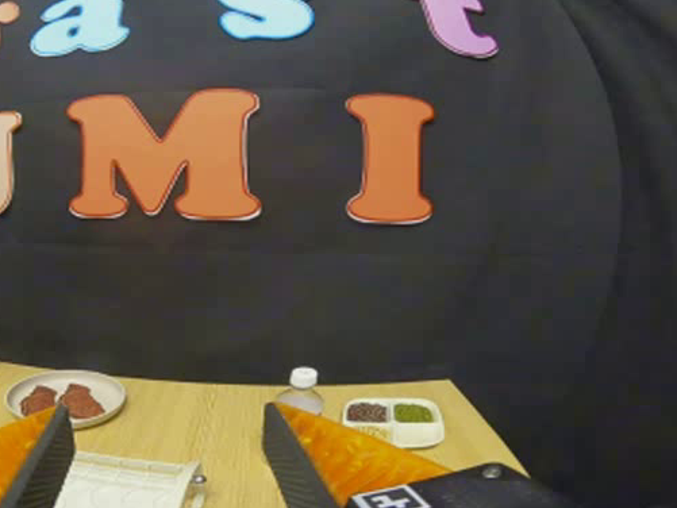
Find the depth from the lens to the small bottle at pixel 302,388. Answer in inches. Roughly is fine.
Approx. 19 in
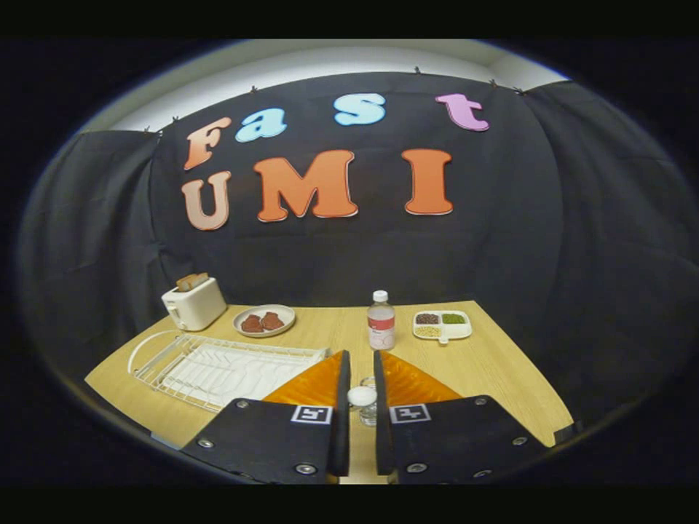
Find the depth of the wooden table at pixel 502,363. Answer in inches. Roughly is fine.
Approx. 16 in
